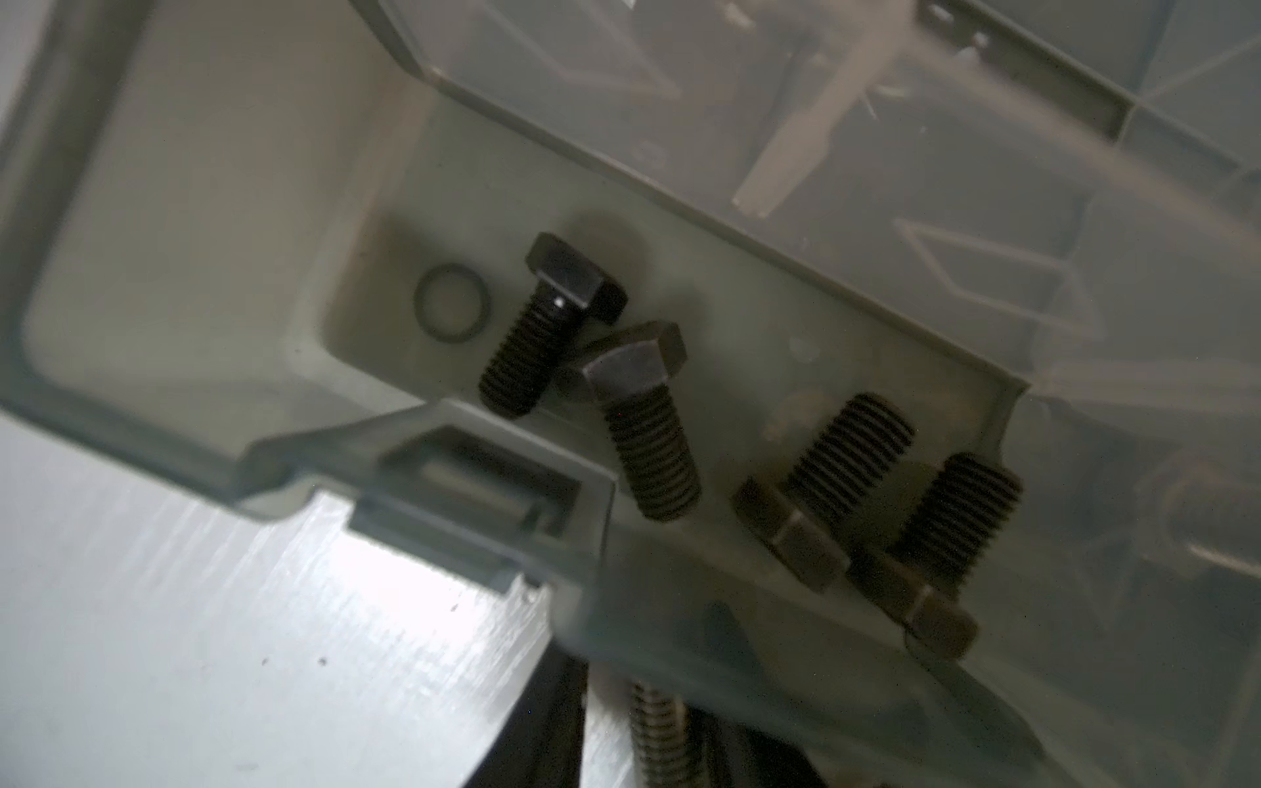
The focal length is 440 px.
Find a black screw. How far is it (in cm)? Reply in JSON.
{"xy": [575, 293], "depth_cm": 7.7}
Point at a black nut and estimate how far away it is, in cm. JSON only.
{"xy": [790, 532], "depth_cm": 7.7}
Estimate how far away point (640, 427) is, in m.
0.081
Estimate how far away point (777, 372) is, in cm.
9.6
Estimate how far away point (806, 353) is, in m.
0.096
